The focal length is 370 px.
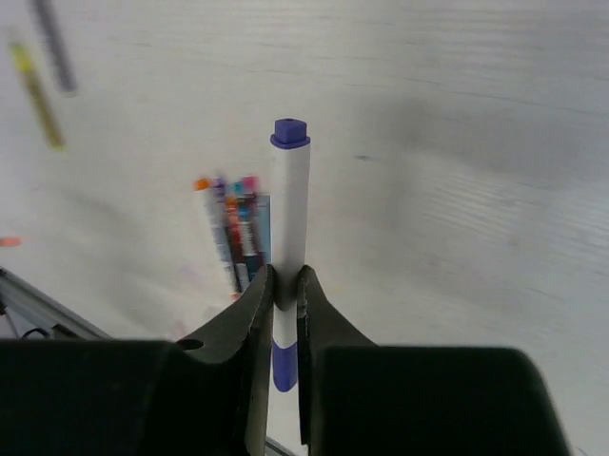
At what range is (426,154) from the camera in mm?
206

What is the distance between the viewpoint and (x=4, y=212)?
55.6 centimetres

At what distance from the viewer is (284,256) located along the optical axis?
0.434 ft

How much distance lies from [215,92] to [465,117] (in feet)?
0.550

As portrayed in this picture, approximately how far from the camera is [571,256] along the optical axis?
0.189m

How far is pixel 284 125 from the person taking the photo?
0.112 meters

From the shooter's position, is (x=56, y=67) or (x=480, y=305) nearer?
(x=480, y=305)

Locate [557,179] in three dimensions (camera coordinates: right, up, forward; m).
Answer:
(0.122, 0.027, 0.179)

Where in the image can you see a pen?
(287, 238)

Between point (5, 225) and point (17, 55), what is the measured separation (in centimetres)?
32.2

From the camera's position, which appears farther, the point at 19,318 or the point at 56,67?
the point at 19,318

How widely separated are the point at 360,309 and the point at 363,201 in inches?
3.35

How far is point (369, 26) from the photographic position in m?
0.194

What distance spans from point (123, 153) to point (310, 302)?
30.9 centimetres

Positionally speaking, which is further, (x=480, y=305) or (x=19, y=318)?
(x=19, y=318)

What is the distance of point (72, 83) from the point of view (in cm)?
34.1

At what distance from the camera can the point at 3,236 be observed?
23.59 inches

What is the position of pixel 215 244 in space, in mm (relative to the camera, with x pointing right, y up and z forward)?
(-75, -9, 315)
